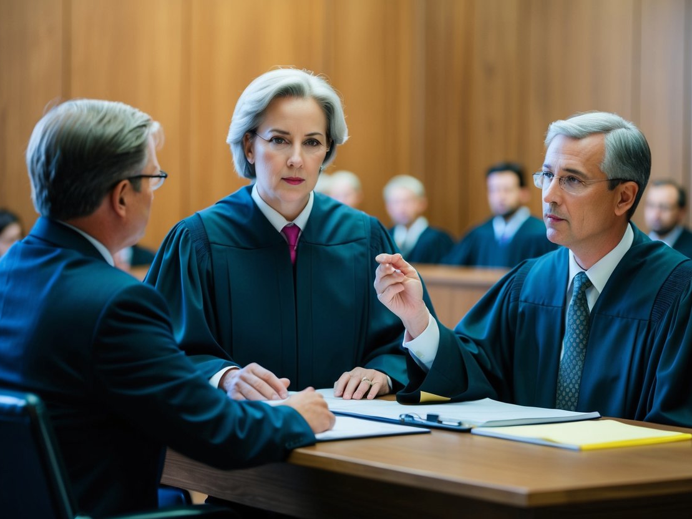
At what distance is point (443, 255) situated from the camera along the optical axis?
11.4m

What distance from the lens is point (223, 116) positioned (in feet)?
34.7

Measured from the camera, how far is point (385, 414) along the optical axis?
2.59m

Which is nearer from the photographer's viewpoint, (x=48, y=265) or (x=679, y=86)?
(x=48, y=265)

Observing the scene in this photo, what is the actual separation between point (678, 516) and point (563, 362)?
105cm

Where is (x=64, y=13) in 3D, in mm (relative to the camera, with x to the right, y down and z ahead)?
(-2789, -2440, 9337)

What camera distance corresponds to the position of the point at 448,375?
9.56 feet

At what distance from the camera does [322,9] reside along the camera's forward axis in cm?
1171

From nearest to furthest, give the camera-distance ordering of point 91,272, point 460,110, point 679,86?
point 91,272, point 679,86, point 460,110

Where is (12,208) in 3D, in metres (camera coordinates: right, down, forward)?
(-3.24, -0.49, 9.14)

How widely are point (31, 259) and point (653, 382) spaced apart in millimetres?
1797

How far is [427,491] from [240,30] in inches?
370

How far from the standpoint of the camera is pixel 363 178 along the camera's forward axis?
40.6 ft

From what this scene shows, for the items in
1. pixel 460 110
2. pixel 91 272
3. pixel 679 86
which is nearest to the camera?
pixel 91 272

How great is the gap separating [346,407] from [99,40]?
25.4 ft

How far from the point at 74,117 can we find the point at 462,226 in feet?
34.6

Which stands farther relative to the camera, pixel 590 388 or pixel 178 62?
pixel 178 62

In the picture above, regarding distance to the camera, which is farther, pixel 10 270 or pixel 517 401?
pixel 517 401

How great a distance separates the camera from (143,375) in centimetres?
200

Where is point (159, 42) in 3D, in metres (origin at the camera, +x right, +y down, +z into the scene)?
(-1.99, -2.31, 10.02)

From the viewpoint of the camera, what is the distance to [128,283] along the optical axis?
205 centimetres

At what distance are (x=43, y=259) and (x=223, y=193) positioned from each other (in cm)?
857

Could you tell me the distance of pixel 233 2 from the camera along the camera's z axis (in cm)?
1070
